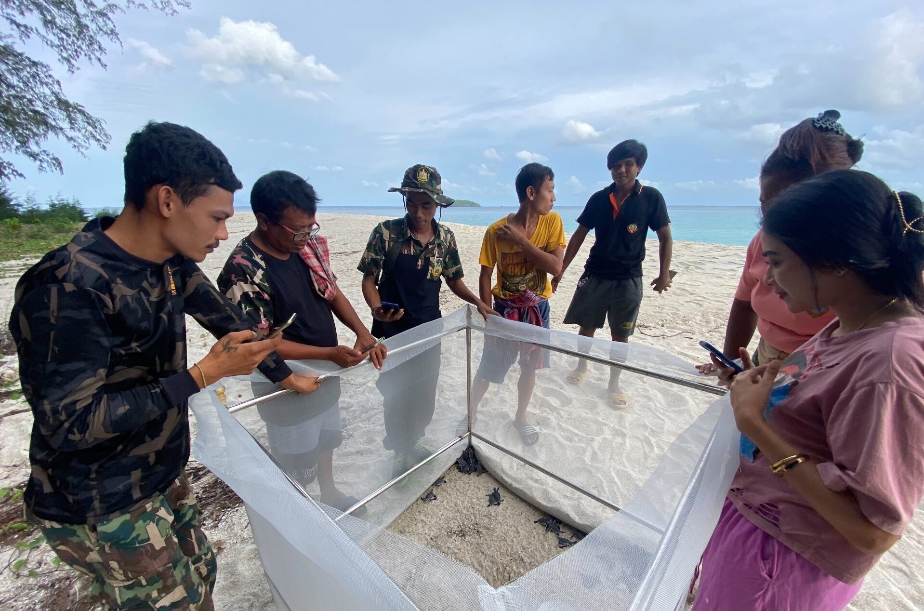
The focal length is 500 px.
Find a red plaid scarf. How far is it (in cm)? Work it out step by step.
Location: (320, 266)
Opposite edges: (311, 237), (329, 299)
Apparent size = √((329 − 311)² + (299 − 237)²) = 65 px
Physical size ≈ 28.4 cm
Distance from the camera = focal length × physical size / apparent size = 500 × 28.4 / 65 = 218.5 cm
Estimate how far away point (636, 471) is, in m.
2.33
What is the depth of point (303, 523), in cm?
127.6
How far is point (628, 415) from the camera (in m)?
2.30
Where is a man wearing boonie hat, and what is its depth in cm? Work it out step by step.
Location: (416, 299)
Opposite edges: (403, 471), (419, 164)
Apparent size = √((419 − 403)² + (471 − 164)²) = 307 px
Physical size ≈ 159.5 cm
Distance from the camera = focal length × physical size / apparent size = 500 × 159.5 / 307 = 259.8 cm
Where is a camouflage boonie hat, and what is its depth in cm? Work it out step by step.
Location: (424, 184)
Opposite edges: (405, 175), (455, 200)
Apparent size = √((455 − 405)² + (200 − 175)²) = 56 px
Physical size ≈ 27.6 cm
Distance from the camera = focal length × physical size / apparent size = 500 × 27.6 / 56 = 246.4 cm
